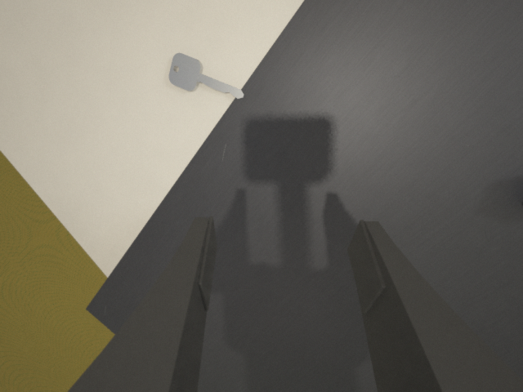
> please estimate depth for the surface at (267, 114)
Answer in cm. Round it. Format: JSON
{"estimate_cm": 18}
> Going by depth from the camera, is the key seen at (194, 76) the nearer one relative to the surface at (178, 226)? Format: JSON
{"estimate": true}
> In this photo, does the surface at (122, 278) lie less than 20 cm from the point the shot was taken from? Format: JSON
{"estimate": false}
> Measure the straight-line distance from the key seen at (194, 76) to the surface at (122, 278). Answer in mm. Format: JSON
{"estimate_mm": 185}
